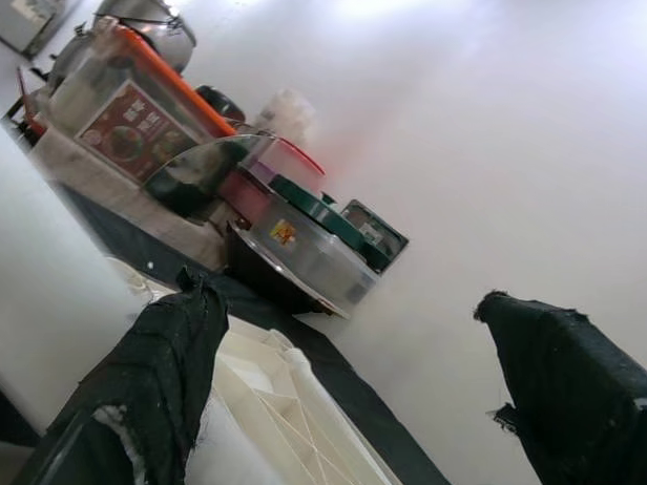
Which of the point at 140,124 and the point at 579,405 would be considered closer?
the point at 579,405

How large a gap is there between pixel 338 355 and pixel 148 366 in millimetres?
1080

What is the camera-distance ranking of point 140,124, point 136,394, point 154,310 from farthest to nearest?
point 140,124
point 154,310
point 136,394

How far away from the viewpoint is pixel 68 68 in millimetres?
1270

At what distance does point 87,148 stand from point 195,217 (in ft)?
1.060

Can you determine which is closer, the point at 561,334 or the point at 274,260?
the point at 561,334

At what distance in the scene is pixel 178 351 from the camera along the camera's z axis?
7.4 centimetres

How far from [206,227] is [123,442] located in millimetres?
1193

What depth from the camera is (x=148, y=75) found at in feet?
3.190

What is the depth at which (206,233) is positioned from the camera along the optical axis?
118.7 centimetres

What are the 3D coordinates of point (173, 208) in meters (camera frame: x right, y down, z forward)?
(-0.384, -0.087, 1.114)

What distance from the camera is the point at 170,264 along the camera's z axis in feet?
2.384

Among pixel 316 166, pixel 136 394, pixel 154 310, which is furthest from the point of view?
pixel 316 166

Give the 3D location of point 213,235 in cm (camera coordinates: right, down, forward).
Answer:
(-30.4, -1.8, 120.0)

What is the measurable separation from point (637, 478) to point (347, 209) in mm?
1291

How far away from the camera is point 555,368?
0.252ft

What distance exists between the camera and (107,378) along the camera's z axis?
6.4 cm

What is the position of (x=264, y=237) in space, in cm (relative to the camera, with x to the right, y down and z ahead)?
(-15.1, -1.1, 110.9)

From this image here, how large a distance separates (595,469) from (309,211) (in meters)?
0.992

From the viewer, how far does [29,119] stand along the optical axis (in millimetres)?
912

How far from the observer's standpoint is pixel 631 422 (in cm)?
6.0

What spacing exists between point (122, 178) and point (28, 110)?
233 mm
